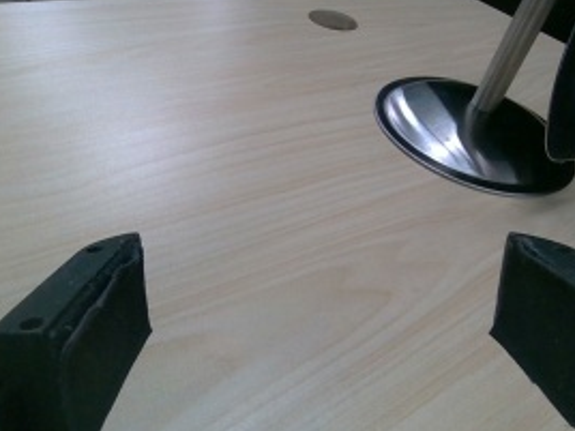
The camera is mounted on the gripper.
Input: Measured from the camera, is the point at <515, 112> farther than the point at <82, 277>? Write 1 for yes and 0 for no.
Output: 1
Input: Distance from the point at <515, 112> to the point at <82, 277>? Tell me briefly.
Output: Approximately 34.9 centimetres.
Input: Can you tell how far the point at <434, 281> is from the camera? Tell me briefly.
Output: About 23.0 centimetres from the camera.
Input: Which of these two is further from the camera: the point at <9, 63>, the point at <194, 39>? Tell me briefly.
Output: The point at <194, 39> is further.
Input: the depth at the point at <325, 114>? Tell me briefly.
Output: Estimated at 32.6 centimetres.
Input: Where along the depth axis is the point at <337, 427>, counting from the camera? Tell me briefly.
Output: The camera is 16.8 centimetres from the point at <337, 427>.
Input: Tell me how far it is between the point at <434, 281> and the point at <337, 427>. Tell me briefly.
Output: Roughly 9.3 centimetres.
